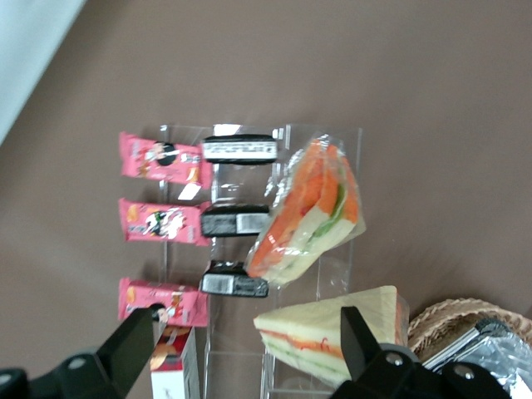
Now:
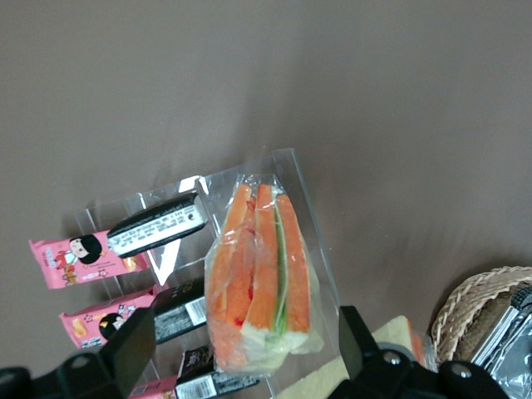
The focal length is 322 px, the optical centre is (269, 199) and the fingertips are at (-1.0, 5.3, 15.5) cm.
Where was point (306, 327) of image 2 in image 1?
[355, 219]
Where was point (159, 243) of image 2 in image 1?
[237, 161]
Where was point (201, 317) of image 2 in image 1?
[245, 228]
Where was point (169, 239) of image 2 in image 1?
[246, 161]
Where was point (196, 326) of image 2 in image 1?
[238, 234]
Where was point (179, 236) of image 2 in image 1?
[254, 162]
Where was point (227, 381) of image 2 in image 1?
[244, 286]
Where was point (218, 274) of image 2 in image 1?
[302, 177]
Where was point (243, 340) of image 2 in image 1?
[298, 228]
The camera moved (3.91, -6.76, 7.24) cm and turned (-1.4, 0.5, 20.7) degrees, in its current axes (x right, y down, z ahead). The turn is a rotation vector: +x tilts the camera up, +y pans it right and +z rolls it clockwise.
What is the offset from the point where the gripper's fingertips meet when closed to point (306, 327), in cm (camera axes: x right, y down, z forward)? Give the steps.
In image 1: (355, 219)
Lens distortion: small
Corrected for the turn = (355, 219) rotated by (1.4, -0.5, -20.7) degrees = (352, 180)
Shift in y = 180 - 327 = -147 px
Pixels from centre = 180 - 199 = -19 px
Depth = (focal length · move down - pixels from centre · move ahead) / shift = (322 · (-6.76) - (-19) · 7.24) / (-147) = (-2176.72 - (-137.56)) / (-147) = -2039.16 / (-147) = 13.9 cm
Right of the camera = (x - centre x) · depth / focal length = (306 - 269) · 13.9 / 322 = 1.6 cm
Down from the camera = (y - centre y) · depth / focal length = (327 - 199) · 13.9 / 322 = 5.5 cm
From the fingertips = (right, down, depth) - fingertips = (1.6, 5.5, 13.9) - (-1.0, 5.3, 15.5) = (2.6, 0.2, -1.6) cm
Between the fingers? maybe
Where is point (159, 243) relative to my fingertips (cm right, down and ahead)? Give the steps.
In image 1: (237, 161)
Lens distortion: small
Corrected for the turn = (237, 161) rotated by (1.4, -0.5, -20.7) degrees = (221, 167)
Shift in y = 167 - 243 = -76 px
Pixels from centre = 167 - 199 = -32 px
Depth = (focal length · move down - pixels from centre · move ahead) / shift = (322 · (-6.76) - (-32) · 7.24) / (-76) = (-2176.72 - (-231.68)) / (-76) = -1945.04 / (-76) = 25.6 cm
Right of the camera = (x - centre x) · depth / focal length = (159 - 269) · 25.6 / 322 = -8.7 cm
Down from the camera = (y - centre y) · depth / focal length = (243 - 199) · 25.6 / 322 = 3.5 cm
From the fingertips = (right, down, depth) - fingertips = (-8.7, 3.5, 25.6) - (-1.0, 5.3, 15.5) = (-7.7, -1.8, 10.1) cm
Between the fingers? no
